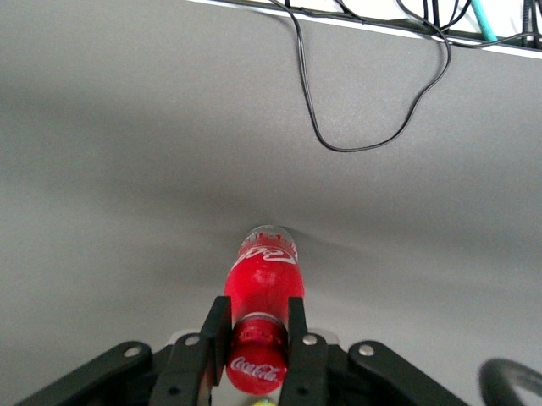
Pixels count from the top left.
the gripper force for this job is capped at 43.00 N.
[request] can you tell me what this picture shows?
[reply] a black gripper is around a red coca-cola bottle in front of a plain grey surface, with some black cables near the top.
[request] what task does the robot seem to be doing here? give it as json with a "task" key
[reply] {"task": "gripping or handling a coke bottle"}
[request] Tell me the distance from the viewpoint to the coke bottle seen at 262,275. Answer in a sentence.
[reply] The distance from the camera to the coke bottle seen at 262,275 is 18 centimetres.
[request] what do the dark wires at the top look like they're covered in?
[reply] they look like they're covered in black plastic or rubber.
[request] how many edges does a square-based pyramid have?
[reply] eight edges
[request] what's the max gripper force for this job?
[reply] the gripper force is capped at 43.00 N.
